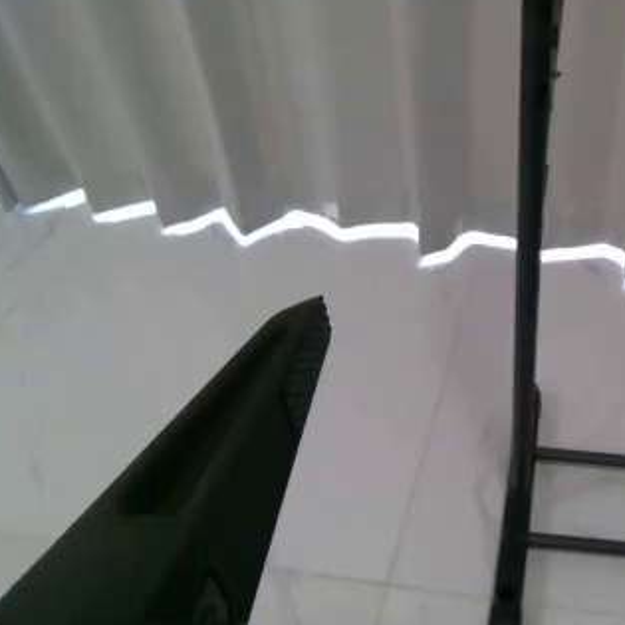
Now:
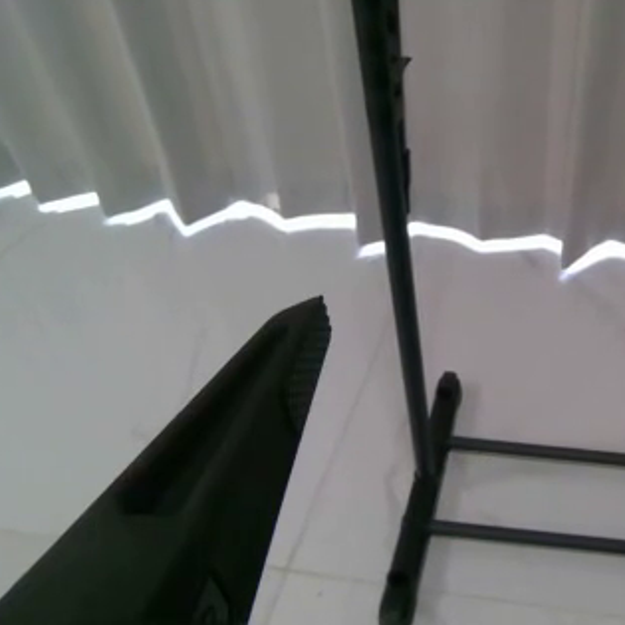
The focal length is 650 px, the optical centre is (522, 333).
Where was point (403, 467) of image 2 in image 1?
[493, 478]
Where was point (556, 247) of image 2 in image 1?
[617, 255]
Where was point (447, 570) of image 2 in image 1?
[548, 583]
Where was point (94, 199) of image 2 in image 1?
[150, 208]
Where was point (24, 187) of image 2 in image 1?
[80, 196]
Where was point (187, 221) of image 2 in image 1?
[244, 230]
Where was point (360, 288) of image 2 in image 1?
[421, 297]
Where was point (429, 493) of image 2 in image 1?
[523, 504]
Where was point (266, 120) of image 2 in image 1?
[330, 128]
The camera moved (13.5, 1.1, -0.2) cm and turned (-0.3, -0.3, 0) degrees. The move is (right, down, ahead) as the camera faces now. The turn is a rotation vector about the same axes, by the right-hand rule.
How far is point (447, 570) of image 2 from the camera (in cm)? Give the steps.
In image 1: (548, 583)
Lens distortion: small
Corrected for the turn = (548, 583) rotated by (0.3, 0.3, 0) degrees = (551, 579)
Disparity in x = 551 - 447 = 104 px
Pixels from centre = 551 - 522 = 29 px
Depth = (focal length * move right - pixels from centre * move ahead) / disparity = (650 * 13.5 - 29 * (-0.2)) / 104 = (8775 - (-5.8)) / 104 = 8780.8 / 104 = 84.4 cm
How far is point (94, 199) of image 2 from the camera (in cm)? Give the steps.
In image 1: (150, 208)
Lens distortion: too large to triangulate
Depth ~ 145.1 cm
